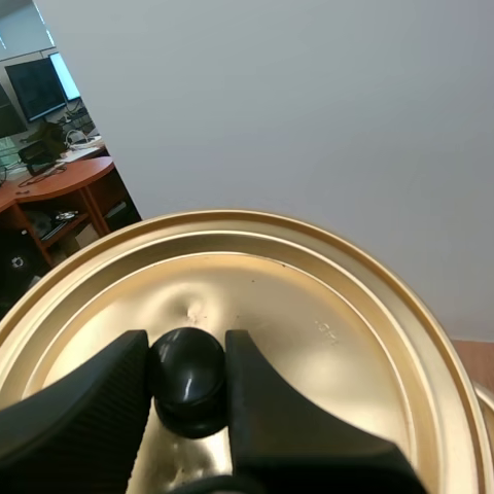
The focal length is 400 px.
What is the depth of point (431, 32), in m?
0.327
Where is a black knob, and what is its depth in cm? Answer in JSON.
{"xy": [187, 384], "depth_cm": 10.5}
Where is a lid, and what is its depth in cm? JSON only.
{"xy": [326, 310], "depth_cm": 15.3}
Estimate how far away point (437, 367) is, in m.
0.126
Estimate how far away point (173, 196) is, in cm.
54.2
